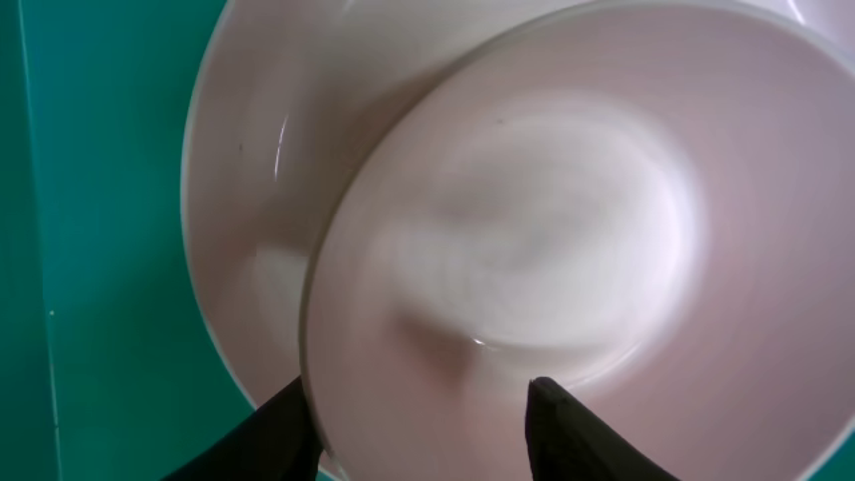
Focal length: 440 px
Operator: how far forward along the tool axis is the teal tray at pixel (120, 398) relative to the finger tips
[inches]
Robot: It's 1.1 inches.
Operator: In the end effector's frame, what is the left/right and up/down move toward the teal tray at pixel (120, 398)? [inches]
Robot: It's 3.8 inches left and 1.2 inches down.
